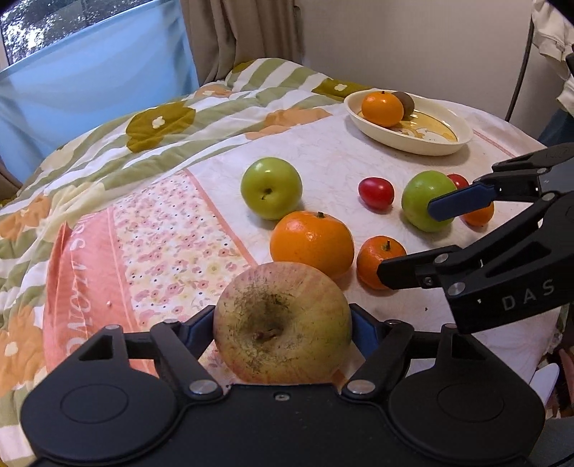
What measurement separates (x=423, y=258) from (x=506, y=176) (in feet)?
0.297

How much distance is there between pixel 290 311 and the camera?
0.376 ft

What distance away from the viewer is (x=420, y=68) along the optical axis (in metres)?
0.806

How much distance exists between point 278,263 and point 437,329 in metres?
0.126

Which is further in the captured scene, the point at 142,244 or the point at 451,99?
the point at 451,99

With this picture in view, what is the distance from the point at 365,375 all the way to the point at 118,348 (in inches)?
3.10

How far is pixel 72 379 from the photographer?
5.0 cm

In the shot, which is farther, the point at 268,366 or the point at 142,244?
the point at 142,244

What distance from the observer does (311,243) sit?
0.167m

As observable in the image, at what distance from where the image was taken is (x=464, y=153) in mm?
307

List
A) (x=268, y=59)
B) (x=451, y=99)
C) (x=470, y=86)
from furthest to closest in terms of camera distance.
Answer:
(x=268, y=59) → (x=451, y=99) → (x=470, y=86)

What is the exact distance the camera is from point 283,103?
807 mm

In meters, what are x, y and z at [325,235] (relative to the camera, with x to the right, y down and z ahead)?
(0.027, -0.009, 0.171)

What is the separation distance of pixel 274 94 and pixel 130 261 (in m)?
0.822

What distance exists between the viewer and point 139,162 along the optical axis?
0.645 metres

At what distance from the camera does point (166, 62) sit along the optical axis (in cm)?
106.2

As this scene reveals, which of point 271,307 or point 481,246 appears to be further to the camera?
point 271,307

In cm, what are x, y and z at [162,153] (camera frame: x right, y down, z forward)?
(-34.3, -27.2, 67.6)

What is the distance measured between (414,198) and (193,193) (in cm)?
22.1

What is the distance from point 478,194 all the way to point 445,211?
0.032 m

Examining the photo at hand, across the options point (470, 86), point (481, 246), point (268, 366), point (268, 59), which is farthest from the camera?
point (268, 59)

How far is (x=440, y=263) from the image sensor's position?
0.098m

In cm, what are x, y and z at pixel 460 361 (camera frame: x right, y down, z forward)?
(5.5, 3.5, 6.5)
